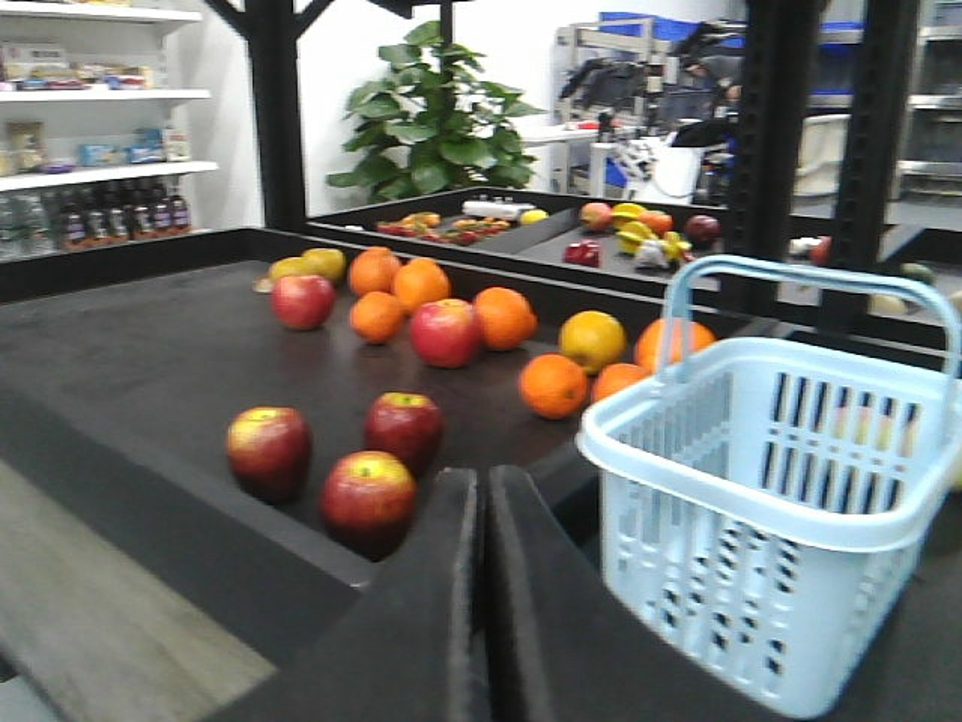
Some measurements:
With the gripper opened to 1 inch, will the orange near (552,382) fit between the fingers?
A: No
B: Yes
A
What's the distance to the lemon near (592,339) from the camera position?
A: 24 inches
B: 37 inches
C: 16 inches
B
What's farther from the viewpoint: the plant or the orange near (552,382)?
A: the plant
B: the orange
A
